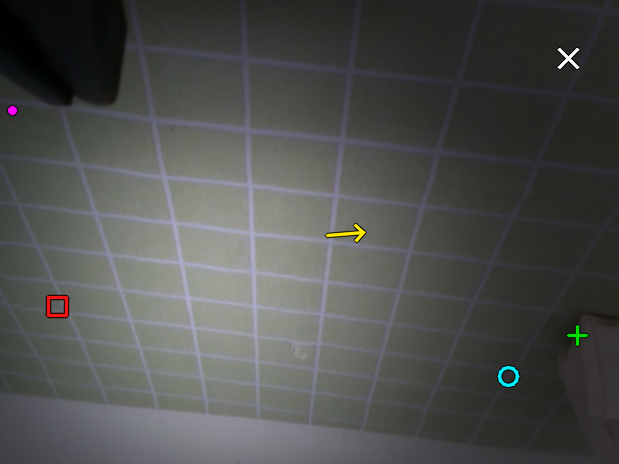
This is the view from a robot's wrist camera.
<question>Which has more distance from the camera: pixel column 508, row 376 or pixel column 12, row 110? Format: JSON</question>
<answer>{"result": "pixel column 508, row 376"}</answer>
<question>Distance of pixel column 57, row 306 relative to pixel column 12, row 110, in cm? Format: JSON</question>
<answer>{"result_cm": 19.3}</answer>
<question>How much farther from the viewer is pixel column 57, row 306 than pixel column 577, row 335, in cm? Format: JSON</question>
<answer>{"result_cm": 9.7}</answer>
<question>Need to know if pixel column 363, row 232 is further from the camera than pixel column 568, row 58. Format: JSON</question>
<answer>{"result": true}</answer>
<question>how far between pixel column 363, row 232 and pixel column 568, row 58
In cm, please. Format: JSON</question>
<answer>{"result_cm": 14.8}</answer>
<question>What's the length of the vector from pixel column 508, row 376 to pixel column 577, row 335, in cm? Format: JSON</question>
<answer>{"result_cm": 9.5}</answer>
